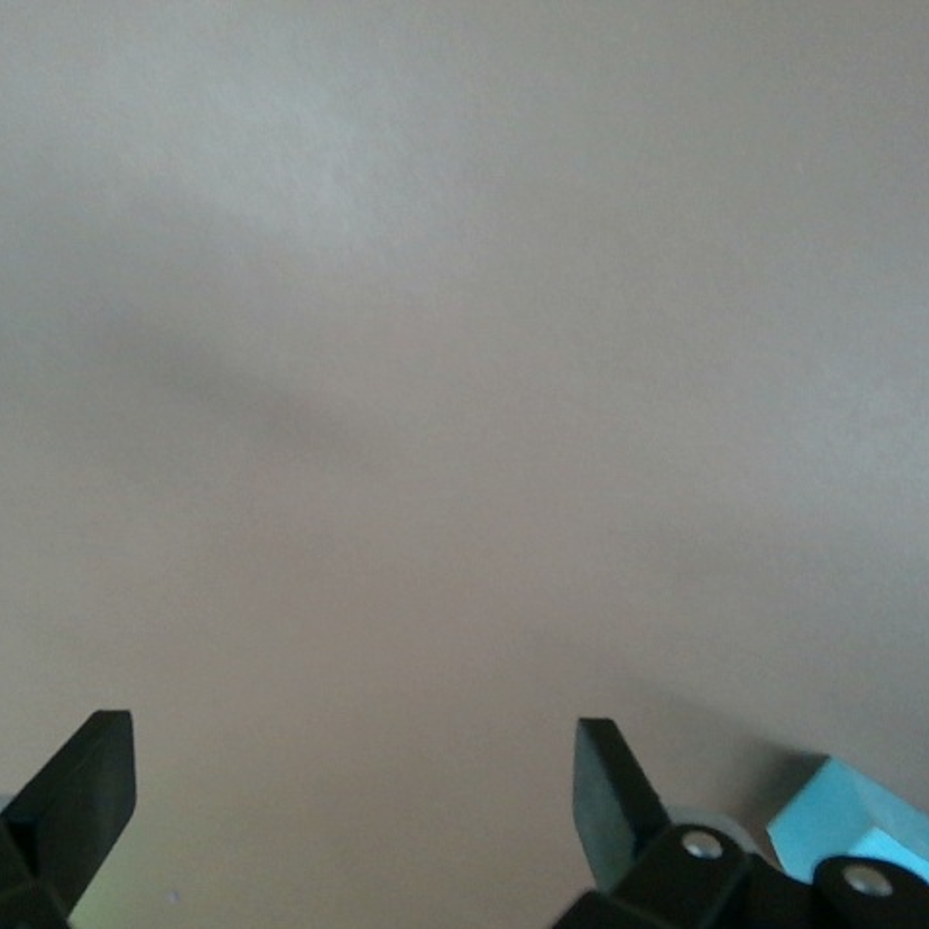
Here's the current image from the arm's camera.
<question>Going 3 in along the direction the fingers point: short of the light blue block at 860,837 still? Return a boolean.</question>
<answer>True</answer>
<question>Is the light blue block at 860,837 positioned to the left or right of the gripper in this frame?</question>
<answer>right</answer>
